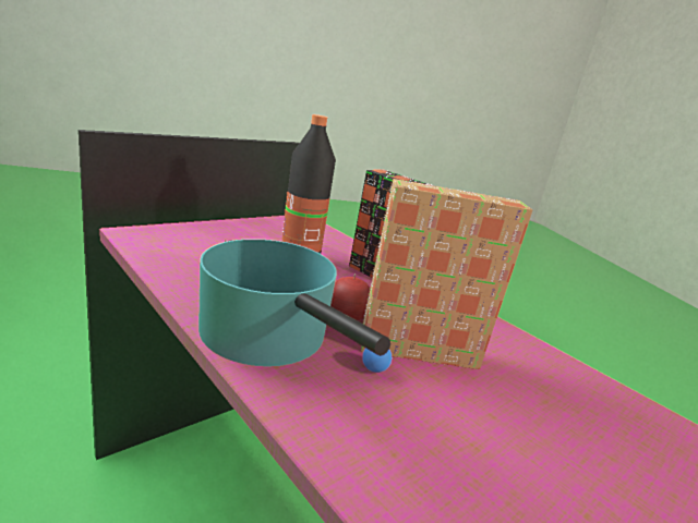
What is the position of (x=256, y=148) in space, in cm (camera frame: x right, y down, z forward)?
(-25.4, -31.1, 124.8)

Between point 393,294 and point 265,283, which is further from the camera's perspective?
point 265,283

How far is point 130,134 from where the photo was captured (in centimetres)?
102.6

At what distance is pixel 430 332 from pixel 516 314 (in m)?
2.226

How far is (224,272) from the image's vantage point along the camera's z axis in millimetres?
739

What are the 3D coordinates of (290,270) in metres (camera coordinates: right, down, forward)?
(-0.100, 0.016, 0.780)

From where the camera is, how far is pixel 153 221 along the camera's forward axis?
1139 mm

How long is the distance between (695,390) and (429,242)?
236.8cm

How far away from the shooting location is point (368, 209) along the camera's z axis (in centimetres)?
95.5

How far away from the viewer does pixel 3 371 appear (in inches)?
61.69

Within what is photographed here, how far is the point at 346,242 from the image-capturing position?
116.8cm

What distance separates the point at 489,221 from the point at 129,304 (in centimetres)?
96.2

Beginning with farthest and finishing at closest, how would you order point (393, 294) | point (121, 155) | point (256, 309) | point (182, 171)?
point (182, 171) > point (121, 155) > point (393, 294) > point (256, 309)

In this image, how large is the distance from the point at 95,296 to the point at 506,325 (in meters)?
0.961

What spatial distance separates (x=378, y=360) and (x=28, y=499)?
1113 mm

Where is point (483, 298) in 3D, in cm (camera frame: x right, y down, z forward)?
(19.9, 5.4, 66.9)

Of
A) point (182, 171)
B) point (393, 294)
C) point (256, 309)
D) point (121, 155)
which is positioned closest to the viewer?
point (256, 309)

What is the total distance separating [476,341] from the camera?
0.697m

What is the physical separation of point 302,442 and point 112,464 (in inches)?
42.14

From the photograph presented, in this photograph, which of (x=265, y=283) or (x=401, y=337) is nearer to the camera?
(x=401, y=337)

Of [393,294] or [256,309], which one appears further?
[393,294]

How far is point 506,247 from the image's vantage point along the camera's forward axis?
64.0 centimetres

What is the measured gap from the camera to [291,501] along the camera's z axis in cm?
128.5
